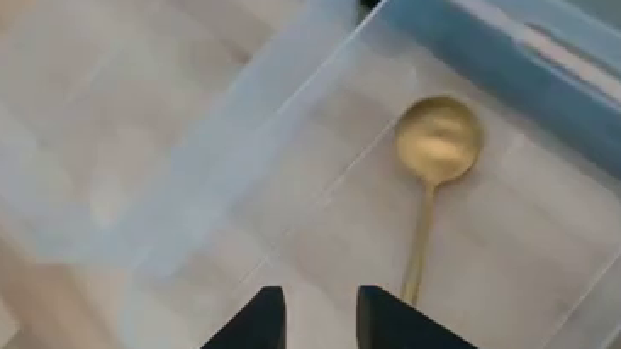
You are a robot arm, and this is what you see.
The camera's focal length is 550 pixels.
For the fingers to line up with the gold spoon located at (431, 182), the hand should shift 0.062 m to the right.
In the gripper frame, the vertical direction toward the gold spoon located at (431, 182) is down.
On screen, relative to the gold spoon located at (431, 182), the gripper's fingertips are lower.
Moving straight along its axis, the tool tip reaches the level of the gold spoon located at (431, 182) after 0.149 m.
